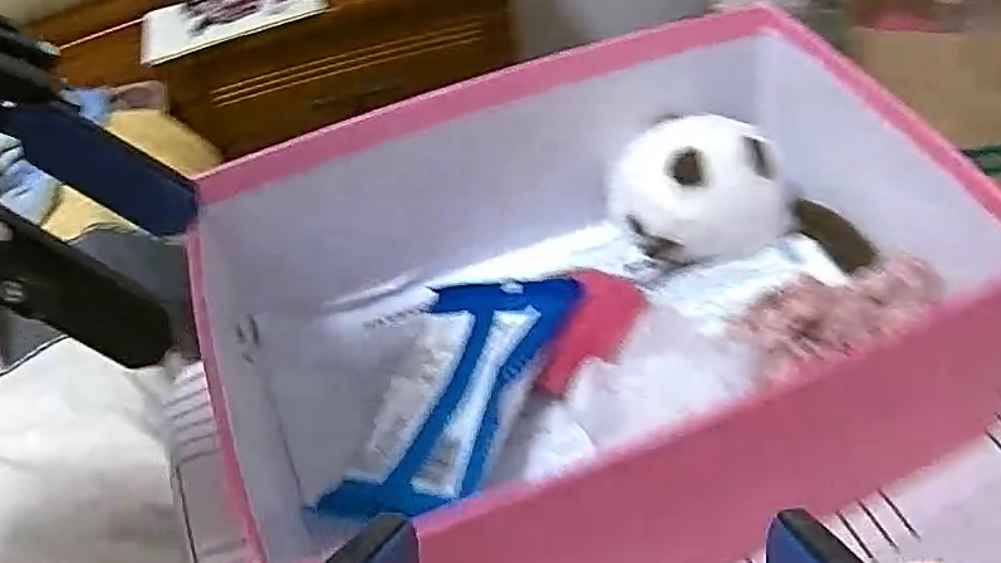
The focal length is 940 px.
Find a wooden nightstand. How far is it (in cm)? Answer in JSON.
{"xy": [411, 33], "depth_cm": 103.4}
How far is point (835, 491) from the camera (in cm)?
33.6
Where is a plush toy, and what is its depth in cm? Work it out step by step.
Location: (697, 186)
Endpoints: (608, 200), (781, 177)
Span in the image = √((781 - 608)² + (200 - 177)²) = 175 px
True span ≈ 7.9 cm
Depth = focal length × true span / span in the image = 940 × 7.9 / 175 = 42.4 cm
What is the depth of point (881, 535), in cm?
34.6
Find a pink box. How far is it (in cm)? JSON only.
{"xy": [354, 215], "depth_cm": 40.3}
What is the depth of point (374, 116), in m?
0.377
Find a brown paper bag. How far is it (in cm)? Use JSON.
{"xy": [996, 67], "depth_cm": 97.2}
